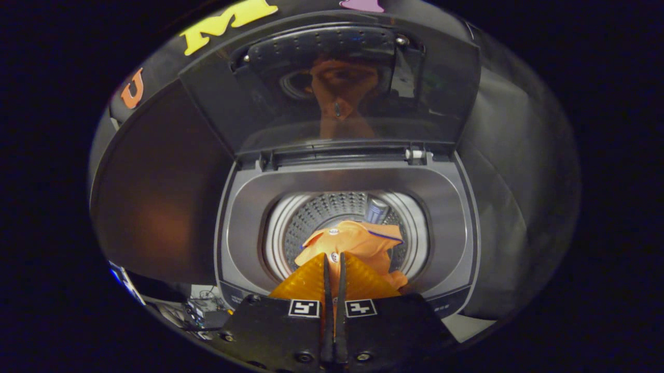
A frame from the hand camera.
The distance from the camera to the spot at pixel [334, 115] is 19.5 cm.
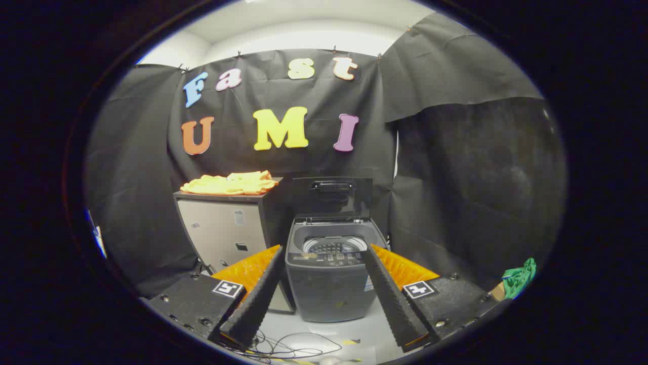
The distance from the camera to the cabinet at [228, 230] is 43.4 cm.
